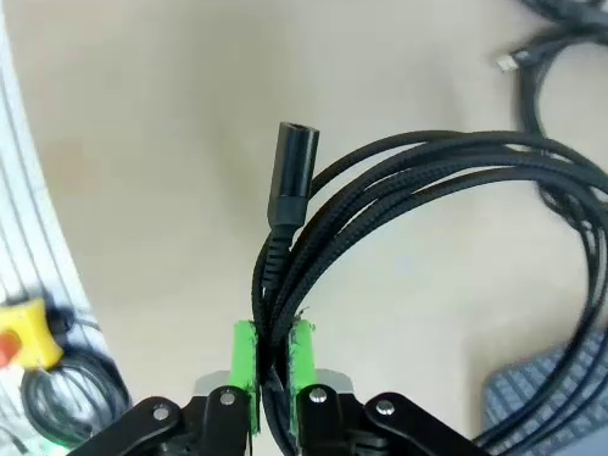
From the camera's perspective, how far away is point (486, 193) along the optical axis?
0.310m

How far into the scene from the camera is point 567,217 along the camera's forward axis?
1.030ft

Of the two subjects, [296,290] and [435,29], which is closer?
[296,290]

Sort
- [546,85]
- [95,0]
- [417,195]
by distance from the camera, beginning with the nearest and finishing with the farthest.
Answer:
[417,195] < [95,0] < [546,85]

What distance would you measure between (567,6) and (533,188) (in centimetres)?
14.3

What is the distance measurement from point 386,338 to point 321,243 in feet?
0.732

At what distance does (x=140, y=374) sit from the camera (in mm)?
333

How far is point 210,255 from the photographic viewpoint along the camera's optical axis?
1.021 ft

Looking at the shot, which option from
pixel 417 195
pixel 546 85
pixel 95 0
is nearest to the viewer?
pixel 417 195

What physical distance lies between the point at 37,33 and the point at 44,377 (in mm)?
416

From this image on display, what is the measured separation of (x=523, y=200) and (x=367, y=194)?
235 mm

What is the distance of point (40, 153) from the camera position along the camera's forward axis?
0.935ft

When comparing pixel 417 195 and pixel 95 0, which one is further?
pixel 95 0

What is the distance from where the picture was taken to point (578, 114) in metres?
0.297

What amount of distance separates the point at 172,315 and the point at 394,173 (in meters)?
0.241

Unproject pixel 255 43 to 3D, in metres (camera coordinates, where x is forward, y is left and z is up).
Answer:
(0.276, 0.031, 0.124)

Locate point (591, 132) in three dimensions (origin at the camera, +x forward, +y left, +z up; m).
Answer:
(0.302, -0.237, 0.077)

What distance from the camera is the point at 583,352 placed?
0.347 meters

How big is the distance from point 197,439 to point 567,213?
32.8 cm

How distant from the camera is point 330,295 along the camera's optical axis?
0.323 m

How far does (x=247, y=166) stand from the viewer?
29.7 centimetres

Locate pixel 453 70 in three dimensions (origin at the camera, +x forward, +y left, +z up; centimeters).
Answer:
(28.6, -10.7, 11.1)

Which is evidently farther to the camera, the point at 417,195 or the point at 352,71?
the point at 352,71
